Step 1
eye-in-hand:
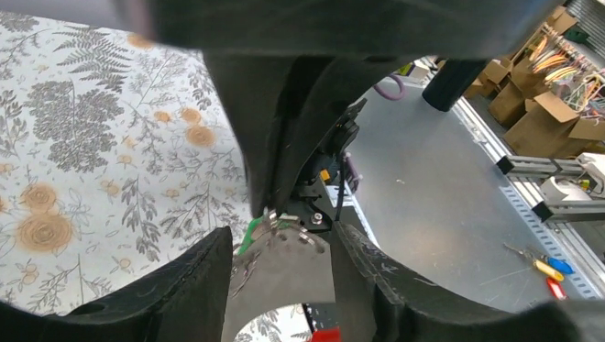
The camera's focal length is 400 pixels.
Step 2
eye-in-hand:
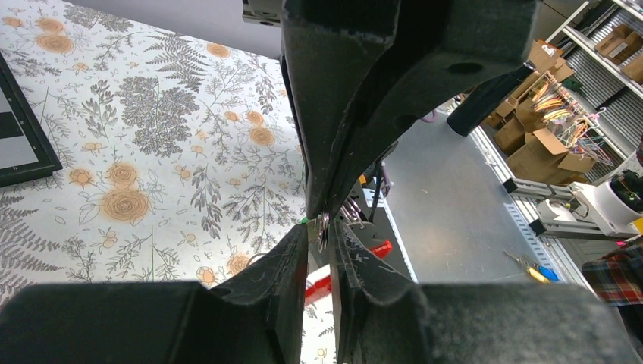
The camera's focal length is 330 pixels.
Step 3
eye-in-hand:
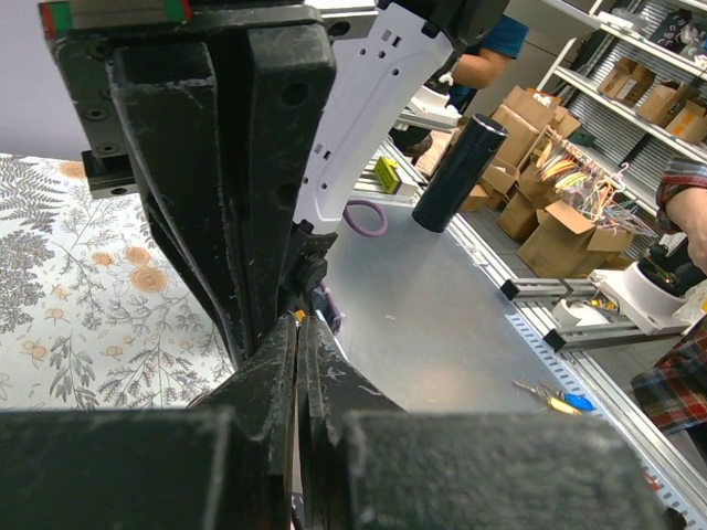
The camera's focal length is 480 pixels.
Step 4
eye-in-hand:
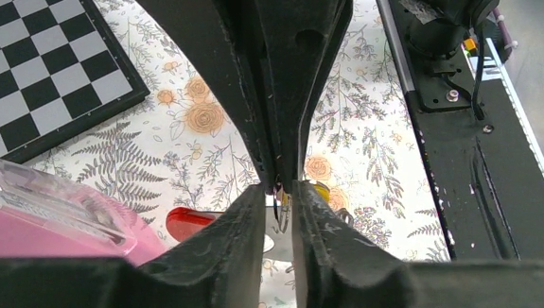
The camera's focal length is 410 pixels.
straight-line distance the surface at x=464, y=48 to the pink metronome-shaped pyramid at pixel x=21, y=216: 51 centimetres
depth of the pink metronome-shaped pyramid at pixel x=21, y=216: 24 centimetres
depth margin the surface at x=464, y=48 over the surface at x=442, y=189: 9 centimetres
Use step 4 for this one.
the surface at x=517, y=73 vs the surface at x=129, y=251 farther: The surface at x=517, y=73
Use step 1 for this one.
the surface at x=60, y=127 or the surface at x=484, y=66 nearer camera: The surface at x=60, y=127
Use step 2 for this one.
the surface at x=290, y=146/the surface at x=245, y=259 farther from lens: The surface at x=290, y=146
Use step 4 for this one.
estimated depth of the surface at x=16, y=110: 45 centimetres
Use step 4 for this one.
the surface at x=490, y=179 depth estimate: 43 centimetres
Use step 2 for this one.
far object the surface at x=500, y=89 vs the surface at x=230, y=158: The surface at x=500, y=89
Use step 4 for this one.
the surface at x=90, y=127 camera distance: 46 centimetres
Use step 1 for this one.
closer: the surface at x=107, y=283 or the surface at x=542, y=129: The surface at x=107, y=283
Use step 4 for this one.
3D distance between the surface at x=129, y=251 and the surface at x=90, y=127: 18 centimetres
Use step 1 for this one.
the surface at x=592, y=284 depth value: 64 centimetres
